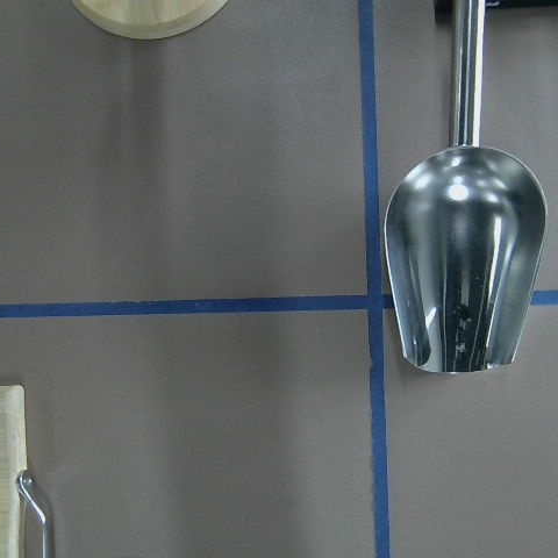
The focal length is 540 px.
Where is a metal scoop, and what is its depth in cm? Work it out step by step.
Position in the image: (467, 209)
Opposite edges: (405, 178), (542, 199)
Span in the image = √((542 − 405)² + (199 − 178)²) = 139 px
Actual span ≈ 8.3 cm
Depth = focal length × actual span / span in the image = 540 × 8.3 / 139 = 32.2 cm
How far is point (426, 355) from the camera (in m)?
0.354
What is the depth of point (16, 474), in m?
0.385
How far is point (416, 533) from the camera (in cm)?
36.6
